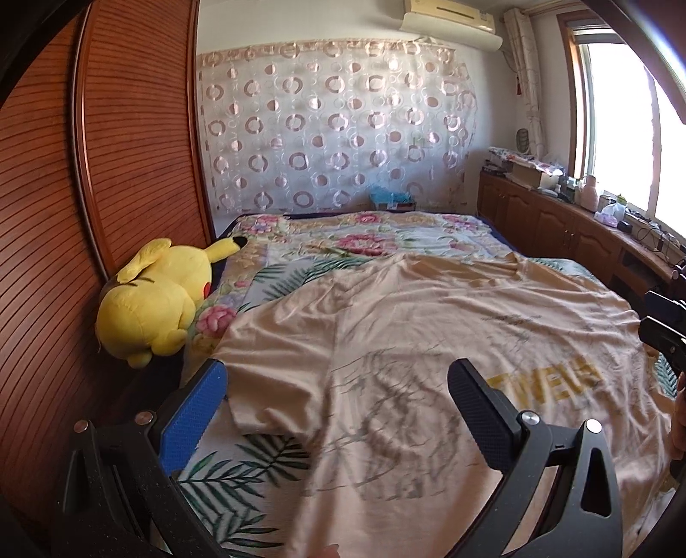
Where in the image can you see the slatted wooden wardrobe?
(107, 171)

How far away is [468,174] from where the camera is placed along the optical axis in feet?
6.09

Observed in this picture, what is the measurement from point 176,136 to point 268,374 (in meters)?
1.03

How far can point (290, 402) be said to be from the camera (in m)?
0.19

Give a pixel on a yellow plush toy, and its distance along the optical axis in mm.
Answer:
(154,300), 444 mm

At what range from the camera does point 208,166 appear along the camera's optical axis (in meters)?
1.72

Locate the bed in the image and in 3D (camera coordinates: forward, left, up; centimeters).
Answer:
(386,231), at (122.1, -23.6, 26.5)

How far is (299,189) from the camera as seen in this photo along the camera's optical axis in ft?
6.22

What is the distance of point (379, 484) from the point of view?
0.14 m

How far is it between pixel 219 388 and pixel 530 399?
247 millimetres

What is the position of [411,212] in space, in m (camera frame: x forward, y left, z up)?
(1.379, -0.416, 0.414)

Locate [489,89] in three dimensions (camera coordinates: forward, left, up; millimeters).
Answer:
(1444, -1272, 1645)

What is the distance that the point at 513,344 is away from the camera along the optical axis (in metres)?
0.24

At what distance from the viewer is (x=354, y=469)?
0.15 metres

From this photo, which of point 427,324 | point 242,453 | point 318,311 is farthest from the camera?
point 318,311

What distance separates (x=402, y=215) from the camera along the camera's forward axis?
4.458 feet

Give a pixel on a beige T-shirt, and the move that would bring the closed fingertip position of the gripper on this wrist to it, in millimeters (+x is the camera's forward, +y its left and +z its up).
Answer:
(428,335), offset (130, -96, -14)

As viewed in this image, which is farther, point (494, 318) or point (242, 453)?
point (494, 318)

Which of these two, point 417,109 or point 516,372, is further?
point 417,109

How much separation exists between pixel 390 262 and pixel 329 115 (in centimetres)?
172.5

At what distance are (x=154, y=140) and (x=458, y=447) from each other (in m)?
1.05
